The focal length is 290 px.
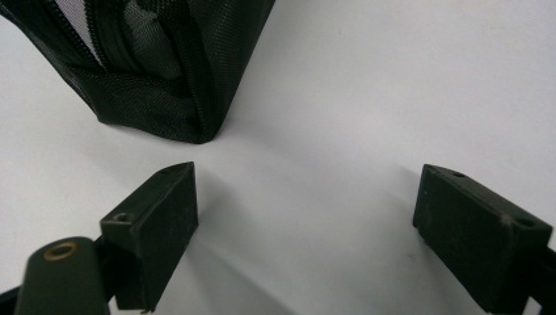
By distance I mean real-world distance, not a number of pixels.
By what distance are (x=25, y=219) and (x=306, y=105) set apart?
117mm

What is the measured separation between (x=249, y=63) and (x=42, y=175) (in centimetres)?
10.0

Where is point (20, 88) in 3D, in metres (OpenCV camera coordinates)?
(-0.121, -0.032, 0.134)

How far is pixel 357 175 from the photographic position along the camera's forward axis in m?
0.113

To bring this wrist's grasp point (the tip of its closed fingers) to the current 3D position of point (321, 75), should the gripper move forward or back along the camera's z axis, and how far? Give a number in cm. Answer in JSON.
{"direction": "forward", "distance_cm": 2.4}

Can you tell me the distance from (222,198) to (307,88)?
64 millimetres

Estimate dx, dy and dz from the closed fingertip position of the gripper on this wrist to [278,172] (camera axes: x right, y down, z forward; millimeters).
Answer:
(-8, 0, 1)

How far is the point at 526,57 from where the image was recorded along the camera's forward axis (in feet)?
0.463

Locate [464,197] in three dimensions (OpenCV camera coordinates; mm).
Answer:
(46, 10, 69)

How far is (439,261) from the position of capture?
0.279ft

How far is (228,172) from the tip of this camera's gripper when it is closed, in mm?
28

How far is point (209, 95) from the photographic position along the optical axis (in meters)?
0.100

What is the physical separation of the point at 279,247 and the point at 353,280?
0.027m

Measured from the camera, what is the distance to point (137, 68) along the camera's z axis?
3.44 inches

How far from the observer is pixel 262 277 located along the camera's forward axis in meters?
0.097

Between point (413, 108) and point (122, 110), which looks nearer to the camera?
point (122, 110)

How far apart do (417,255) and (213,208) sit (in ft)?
0.240

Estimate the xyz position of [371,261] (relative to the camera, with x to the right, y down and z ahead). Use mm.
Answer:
(33, 36, 98)

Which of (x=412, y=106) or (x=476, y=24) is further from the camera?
(x=476, y=24)

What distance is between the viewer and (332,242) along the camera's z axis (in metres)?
0.102

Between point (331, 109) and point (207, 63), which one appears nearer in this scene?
point (207, 63)

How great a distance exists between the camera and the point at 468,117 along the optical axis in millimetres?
125

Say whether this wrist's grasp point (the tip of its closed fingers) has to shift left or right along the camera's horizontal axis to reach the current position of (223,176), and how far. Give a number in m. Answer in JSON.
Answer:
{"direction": "left", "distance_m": 0.030}

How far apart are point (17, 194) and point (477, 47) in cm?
21.7

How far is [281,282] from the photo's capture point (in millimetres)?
96

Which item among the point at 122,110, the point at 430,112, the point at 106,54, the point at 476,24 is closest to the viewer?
the point at 106,54

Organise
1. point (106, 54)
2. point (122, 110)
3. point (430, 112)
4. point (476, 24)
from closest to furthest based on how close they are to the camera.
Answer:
point (106, 54), point (122, 110), point (430, 112), point (476, 24)
